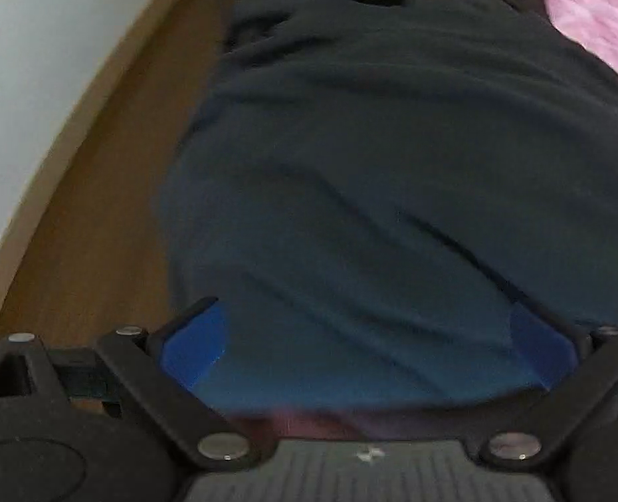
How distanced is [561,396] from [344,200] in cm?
16.3

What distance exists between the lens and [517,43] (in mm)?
278

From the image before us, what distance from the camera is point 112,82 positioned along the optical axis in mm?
1228

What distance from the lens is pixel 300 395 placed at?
21.2 cm

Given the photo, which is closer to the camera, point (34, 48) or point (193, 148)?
point (193, 148)

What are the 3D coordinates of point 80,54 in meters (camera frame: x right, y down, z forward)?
(-0.589, -0.466, 1.075)

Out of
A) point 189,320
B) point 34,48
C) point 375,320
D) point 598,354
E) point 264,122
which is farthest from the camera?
point 34,48

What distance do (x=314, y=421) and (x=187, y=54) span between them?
1.249 m

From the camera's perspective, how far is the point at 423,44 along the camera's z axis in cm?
27.7

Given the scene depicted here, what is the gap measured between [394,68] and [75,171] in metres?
1.114

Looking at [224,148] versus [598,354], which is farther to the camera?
[224,148]

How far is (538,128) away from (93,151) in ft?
3.877

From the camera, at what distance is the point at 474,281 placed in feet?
0.627

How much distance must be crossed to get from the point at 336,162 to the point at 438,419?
0.417 ft

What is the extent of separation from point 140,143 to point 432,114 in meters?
1.050

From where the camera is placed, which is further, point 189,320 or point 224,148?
point 224,148

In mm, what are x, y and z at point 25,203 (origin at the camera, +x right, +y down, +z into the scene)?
(-686, -95, 1047)

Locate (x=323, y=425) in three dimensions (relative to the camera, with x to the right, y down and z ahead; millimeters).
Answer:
(5, 79, 216)

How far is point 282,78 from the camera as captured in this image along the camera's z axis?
0.287 m

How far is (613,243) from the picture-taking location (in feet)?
0.618

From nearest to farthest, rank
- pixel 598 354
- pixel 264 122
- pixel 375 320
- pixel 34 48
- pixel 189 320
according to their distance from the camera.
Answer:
1. pixel 598 354
2. pixel 189 320
3. pixel 375 320
4. pixel 264 122
5. pixel 34 48

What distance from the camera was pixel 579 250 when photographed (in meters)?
0.188

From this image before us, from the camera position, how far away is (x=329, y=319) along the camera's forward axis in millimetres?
209
